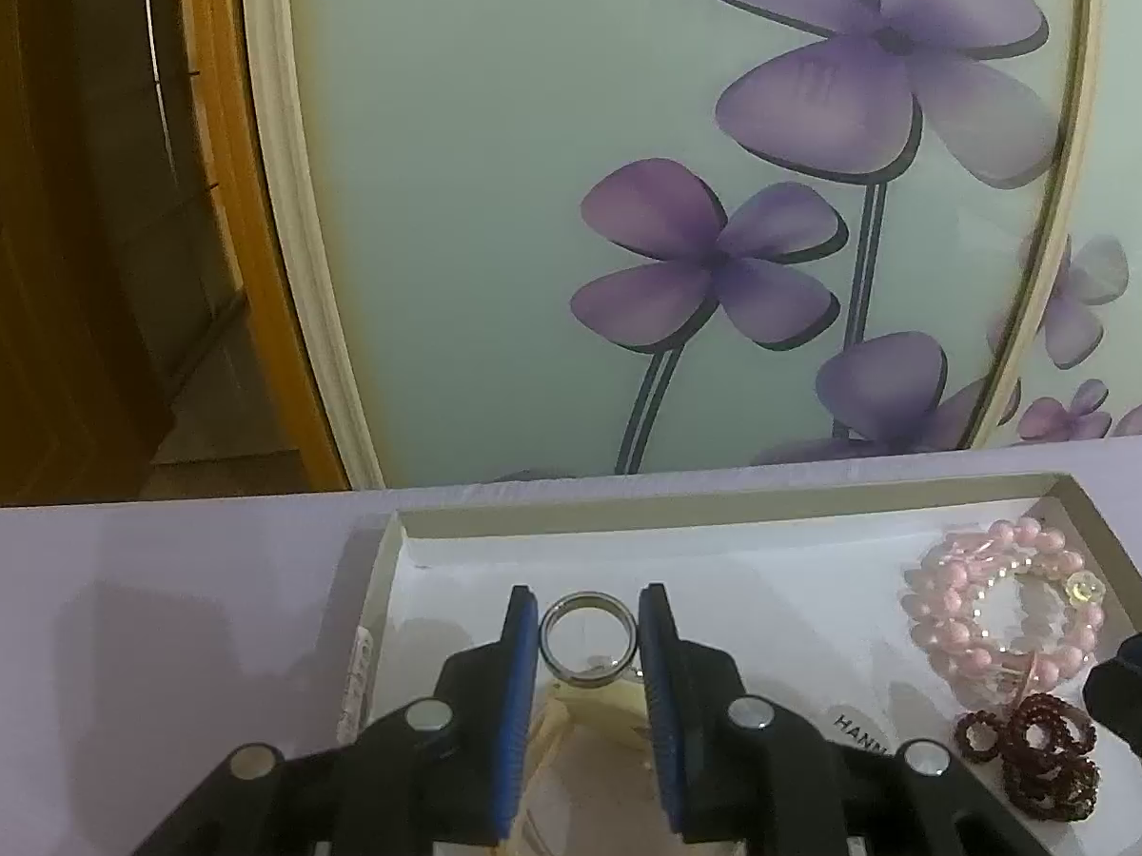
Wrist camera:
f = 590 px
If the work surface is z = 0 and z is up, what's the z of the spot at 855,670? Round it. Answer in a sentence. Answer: It's 0 centimeters up.
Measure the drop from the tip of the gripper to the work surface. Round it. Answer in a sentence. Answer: The drop is 5 centimeters.
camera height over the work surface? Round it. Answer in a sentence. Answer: The camera is at 17 centimeters.
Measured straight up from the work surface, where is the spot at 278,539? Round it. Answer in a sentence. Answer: It's 0 centimeters up.
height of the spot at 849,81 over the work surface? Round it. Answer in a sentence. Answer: It's 16 centimeters up.
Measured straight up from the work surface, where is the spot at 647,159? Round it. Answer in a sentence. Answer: Its height is 7 centimeters.
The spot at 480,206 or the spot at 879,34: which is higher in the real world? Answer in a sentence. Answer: The spot at 879,34 is higher.
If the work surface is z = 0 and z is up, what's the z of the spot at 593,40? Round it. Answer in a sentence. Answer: It's 17 centimeters up.
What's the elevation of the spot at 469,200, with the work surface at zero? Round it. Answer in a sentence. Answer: It's 4 centimeters up.
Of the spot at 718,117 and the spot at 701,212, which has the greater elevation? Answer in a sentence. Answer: It's the spot at 718,117.
